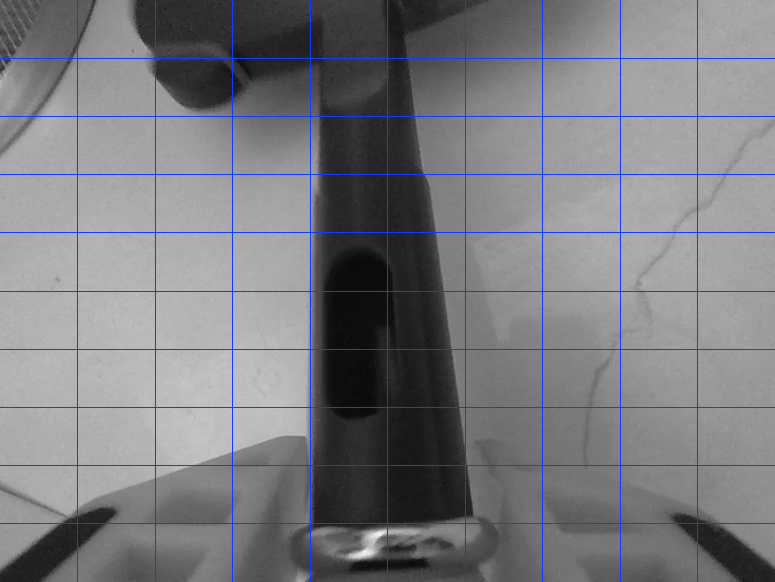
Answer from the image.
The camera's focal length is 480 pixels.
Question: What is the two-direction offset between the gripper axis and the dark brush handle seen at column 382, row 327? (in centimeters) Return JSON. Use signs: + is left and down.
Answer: {"left_cm": 0.2, "down_cm": -3.2}

